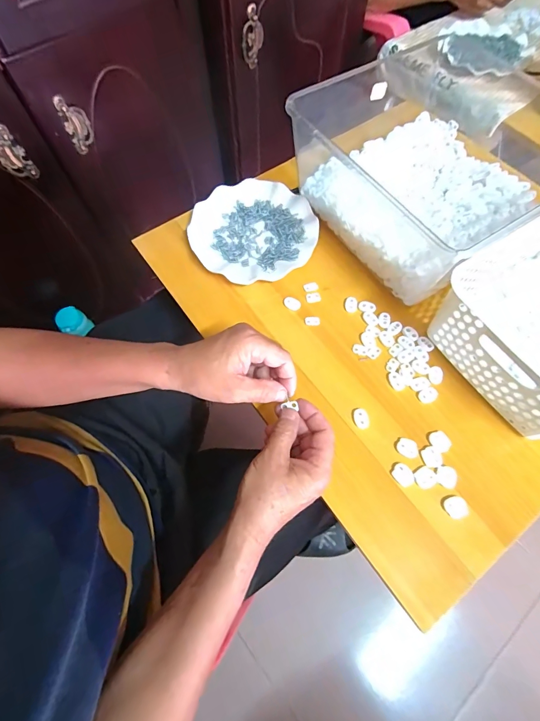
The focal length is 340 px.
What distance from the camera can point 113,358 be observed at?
0.34m

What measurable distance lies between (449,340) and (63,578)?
0.43 metres

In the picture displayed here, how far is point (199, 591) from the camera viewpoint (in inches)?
11.52

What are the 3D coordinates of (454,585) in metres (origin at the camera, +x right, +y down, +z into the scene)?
(0.182, 0.222, 0.340)

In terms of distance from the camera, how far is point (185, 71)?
67.4 centimetres

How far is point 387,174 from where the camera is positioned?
1.783ft

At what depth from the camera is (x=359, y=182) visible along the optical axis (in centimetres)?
49.3

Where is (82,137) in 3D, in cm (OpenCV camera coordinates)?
(-32.4, -38.6, 59.6)

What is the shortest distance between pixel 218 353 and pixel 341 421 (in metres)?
0.18

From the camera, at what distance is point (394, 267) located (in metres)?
0.43

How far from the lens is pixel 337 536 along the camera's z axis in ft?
2.49

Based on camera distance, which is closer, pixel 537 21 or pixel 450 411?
pixel 450 411

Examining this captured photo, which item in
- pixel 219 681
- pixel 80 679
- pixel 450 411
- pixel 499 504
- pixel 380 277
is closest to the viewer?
pixel 80 679

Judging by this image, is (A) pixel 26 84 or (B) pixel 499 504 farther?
(A) pixel 26 84

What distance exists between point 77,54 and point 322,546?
979mm

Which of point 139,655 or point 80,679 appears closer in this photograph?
point 80,679

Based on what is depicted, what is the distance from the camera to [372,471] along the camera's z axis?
1.262 feet

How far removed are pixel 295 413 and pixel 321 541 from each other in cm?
51.8

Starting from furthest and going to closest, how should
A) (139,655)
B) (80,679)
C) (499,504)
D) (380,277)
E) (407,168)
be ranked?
(407,168) > (380,277) > (499,504) > (139,655) > (80,679)

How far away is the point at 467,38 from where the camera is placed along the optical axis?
0.68m

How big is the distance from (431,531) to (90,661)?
319 mm

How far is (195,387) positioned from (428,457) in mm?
270

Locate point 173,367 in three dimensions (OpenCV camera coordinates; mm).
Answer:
(-93, 7, 331)
